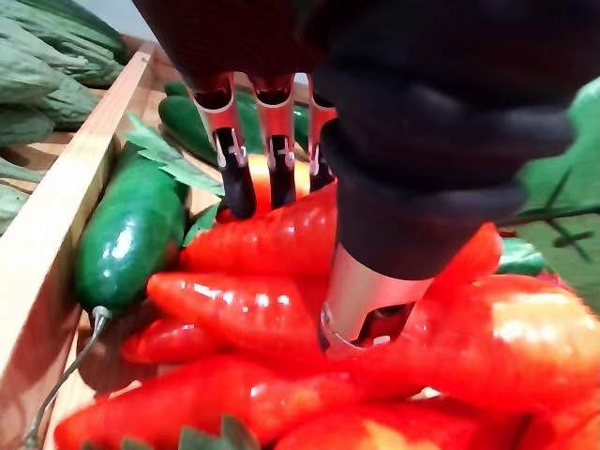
From the camera, how far is the point at (529,317)? Measure in cm. A rough figure will do. Number only.
=> 10
Checking: how far is the point at (529,317) from the point at (318,256)? Measure in cm. A rough figure will do. Number only.
=> 7
What is the depth separation between the point at (515,320) and the point at (104,358), the farther of the two? Measure in cm. A rough figure will do. Number only.
=> 4
Calculate the distance from the point at (444,31) to the point at (490,250). Measure in cm. A rough figure will do. Number only.
=> 8
